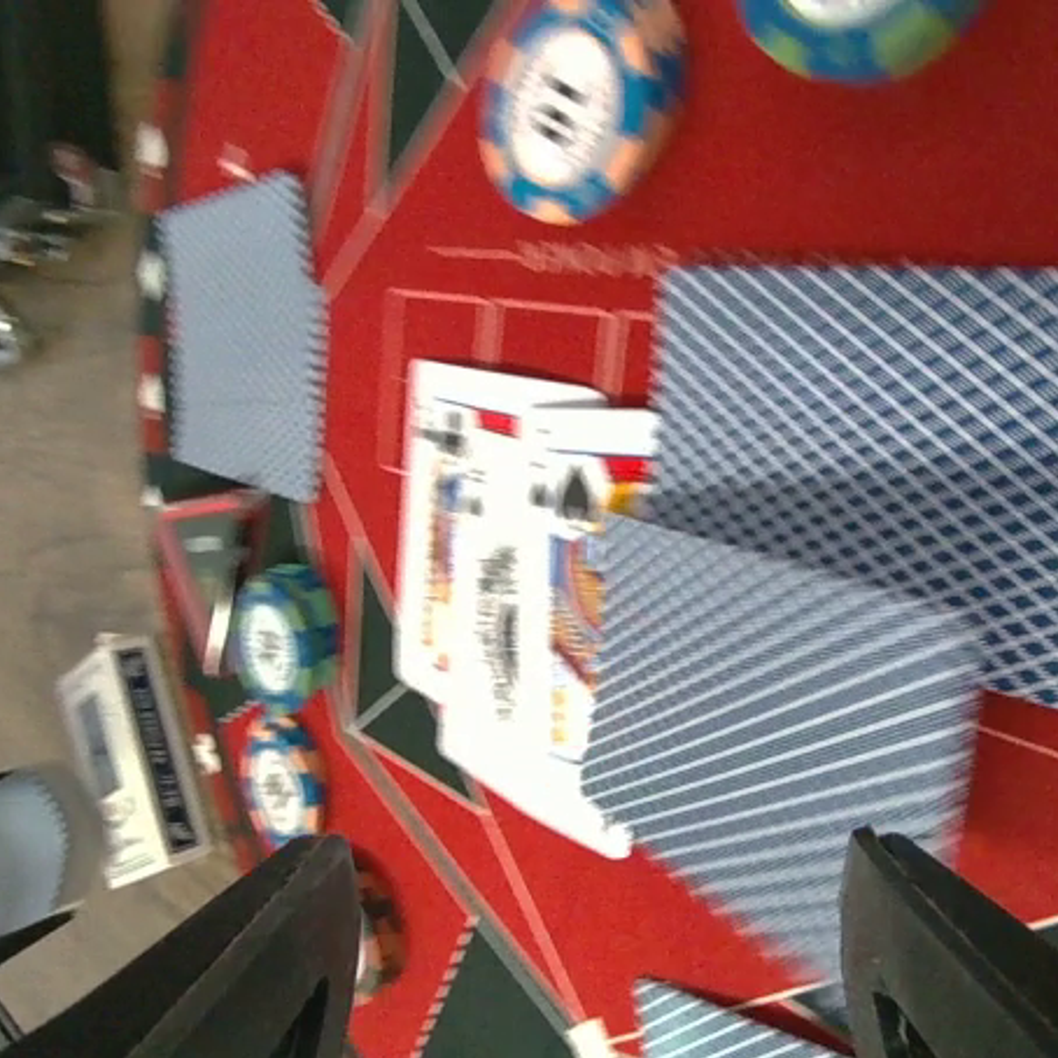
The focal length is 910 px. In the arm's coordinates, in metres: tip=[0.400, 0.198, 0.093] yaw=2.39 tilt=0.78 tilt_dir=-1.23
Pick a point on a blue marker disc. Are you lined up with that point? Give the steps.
Blue marker disc: pixel (844, 40)
Going straight down, the gripper lands at: (858, 748)
Error right in the picture ≈ -0.006 m
Error up in the picture ≈ 0.106 m
Picture right, in the arm's axes = (cos(yaw), sin(yaw)) = (cos(2.39), sin(2.39)) = (-0.731, 0.683)
Picture up, in the arm's axes = (-sin(yaw), cos(yaw)) = (-0.683, -0.731)
Move = error right × picture right + error up × picture up = -0.006 × (-0.731, 0.683) + 0.106 × (-0.683, -0.731) = (-0.068, -0.082) m
Goal = tip + move = (0.400, 0.198) + (-0.068, -0.082) = (0.332, 0.116) m
Length of the move = √((-0.068)² + (-0.082)²) = 0.107 m
Lined up (within 0.02 m)? 0.107 ≥ 0.02, so no
